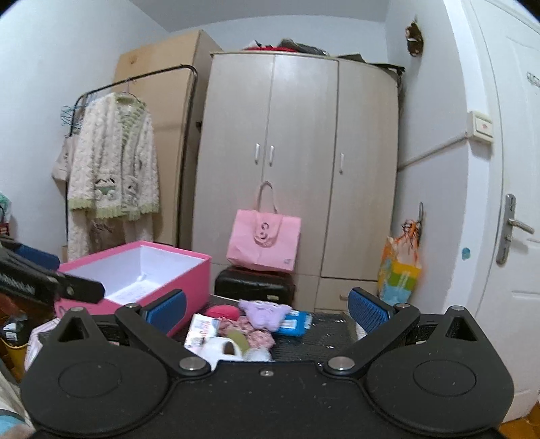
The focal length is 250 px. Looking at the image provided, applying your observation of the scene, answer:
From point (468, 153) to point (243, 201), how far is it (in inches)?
40.02

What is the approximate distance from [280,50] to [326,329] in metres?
1.378

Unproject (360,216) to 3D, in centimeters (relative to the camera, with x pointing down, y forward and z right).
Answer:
(-9.1, 121.8, 48.1)

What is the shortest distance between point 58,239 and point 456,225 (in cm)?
208.5

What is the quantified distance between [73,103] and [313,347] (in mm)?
1889

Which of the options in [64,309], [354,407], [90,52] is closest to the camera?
[354,407]

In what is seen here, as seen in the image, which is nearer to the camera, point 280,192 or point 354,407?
point 354,407

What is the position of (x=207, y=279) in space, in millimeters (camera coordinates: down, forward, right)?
(97, 538, -127)

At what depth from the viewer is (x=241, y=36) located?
1.740m

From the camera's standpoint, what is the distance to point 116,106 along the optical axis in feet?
3.185

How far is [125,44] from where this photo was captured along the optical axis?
4.564 ft

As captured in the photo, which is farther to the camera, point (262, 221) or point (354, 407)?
point (262, 221)

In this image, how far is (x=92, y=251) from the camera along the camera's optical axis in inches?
55.66

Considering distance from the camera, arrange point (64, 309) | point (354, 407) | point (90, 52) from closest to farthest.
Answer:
point (354, 407), point (64, 309), point (90, 52)

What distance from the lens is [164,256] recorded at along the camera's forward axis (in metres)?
0.565

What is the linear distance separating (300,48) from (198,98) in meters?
0.707

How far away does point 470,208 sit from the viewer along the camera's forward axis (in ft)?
1.799

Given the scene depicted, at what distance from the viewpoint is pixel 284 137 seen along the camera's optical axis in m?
1.189

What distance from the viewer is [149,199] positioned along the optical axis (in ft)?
4.140

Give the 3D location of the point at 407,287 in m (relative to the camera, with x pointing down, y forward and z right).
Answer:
(0.194, 0.816, 0.526)

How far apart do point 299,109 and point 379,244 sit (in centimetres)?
81.1

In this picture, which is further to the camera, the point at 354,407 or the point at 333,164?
the point at 333,164

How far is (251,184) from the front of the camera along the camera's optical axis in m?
1.239
